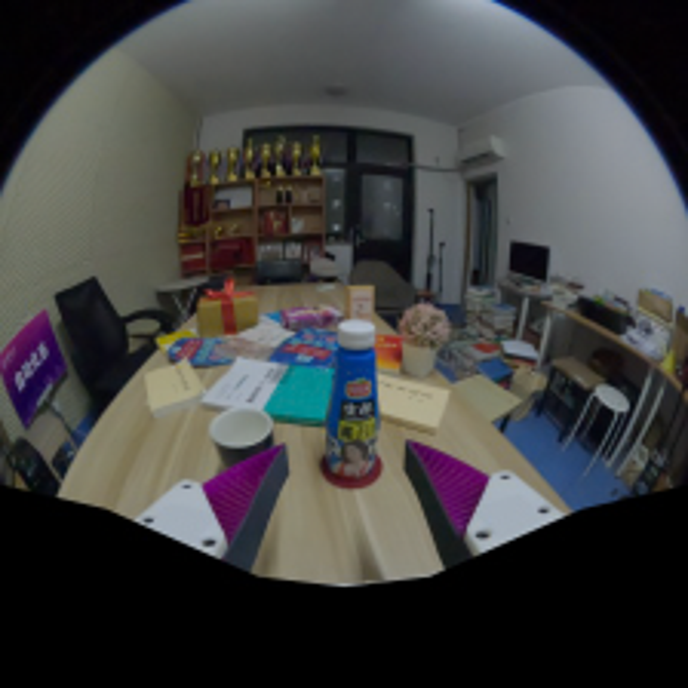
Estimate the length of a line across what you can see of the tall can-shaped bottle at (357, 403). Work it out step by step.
True size ≈ 5.0 cm
Edges: (333, 403), (376, 403)
Size in the image = 376 - 333 = 43 px
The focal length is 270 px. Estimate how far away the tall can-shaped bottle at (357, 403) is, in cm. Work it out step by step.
Depth = focal length × true size / size in the image = 270 × 5.0 / 43 = 31.4 cm
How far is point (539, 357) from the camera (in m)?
1.72
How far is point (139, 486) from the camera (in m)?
0.26
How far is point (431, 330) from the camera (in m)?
0.57
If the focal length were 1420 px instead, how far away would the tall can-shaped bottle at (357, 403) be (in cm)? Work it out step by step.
Depth = focal length × true size / size in the image = 1420 × 5.0 / 43 = 165.1 cm
